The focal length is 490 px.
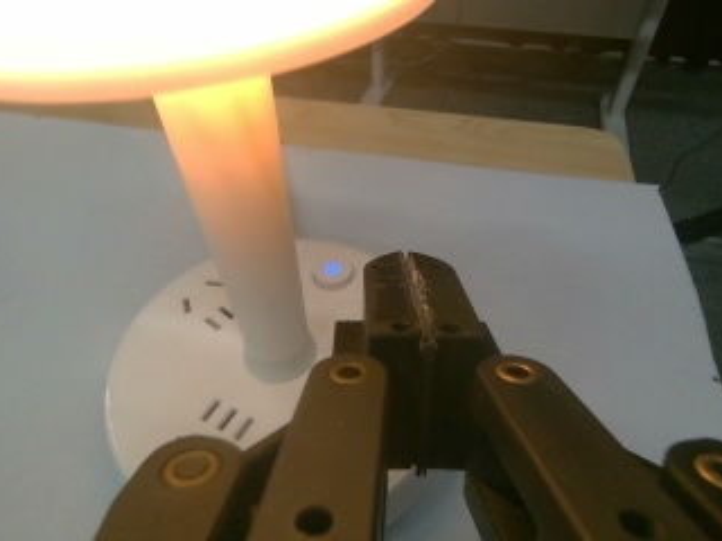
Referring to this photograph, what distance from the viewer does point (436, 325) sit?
83 mm

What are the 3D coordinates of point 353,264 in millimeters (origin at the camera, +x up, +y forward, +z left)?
(2, 196, 3)

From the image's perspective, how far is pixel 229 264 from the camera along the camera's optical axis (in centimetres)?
12.3

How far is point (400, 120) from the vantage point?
14.59 inches

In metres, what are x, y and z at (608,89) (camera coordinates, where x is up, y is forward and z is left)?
(0.603, 1.626, -0.819)

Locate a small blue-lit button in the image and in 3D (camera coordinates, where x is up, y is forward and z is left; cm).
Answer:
(330,271), at (0.0, 19.2, 1.2)

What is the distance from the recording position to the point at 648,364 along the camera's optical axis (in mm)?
198

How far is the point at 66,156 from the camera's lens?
30.6 cm

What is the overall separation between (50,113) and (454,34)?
165.6 centimetres

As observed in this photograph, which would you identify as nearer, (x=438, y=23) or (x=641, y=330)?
(x=641, y=330)

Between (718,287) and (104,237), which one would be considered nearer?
(104,237)

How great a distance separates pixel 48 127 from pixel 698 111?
1.775 metres

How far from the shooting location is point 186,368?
6.40 inches

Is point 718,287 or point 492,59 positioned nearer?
point 718,287

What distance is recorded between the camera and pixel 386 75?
64.33 inches

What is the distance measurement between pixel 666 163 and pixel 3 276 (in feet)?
4.970

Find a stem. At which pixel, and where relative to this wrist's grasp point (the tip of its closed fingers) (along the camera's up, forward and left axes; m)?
(238, 226), offset (0.016, -0.001, 0.036)

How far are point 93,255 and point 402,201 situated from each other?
0.163 metres

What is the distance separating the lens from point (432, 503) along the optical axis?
162 mm
